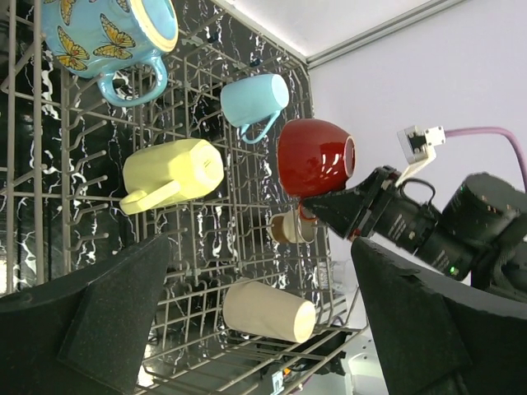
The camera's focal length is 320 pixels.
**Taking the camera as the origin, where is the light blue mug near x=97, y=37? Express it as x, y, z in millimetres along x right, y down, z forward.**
(-167, -163, 316)

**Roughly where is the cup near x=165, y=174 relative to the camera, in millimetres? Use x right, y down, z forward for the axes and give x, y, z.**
(-117, -30, 379)

